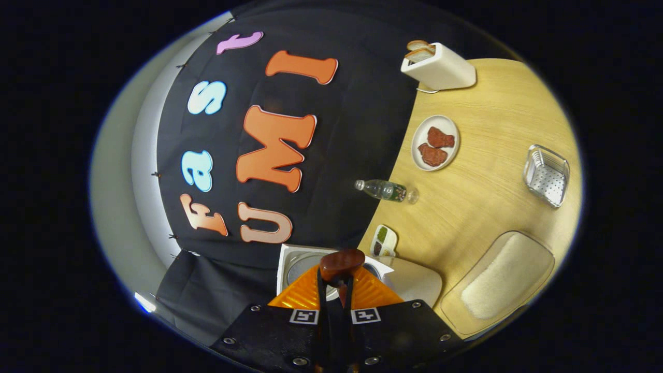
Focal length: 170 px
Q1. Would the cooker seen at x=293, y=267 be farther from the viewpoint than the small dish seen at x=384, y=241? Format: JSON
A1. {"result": false}

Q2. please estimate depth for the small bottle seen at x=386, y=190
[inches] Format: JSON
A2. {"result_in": 18.5}

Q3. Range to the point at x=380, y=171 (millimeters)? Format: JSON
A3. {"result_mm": 748}

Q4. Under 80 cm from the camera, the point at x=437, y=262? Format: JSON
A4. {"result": true}

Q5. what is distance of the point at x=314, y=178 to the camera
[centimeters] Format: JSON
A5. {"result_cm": 74.2}

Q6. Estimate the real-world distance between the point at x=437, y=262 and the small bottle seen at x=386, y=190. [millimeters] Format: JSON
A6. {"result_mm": 284}

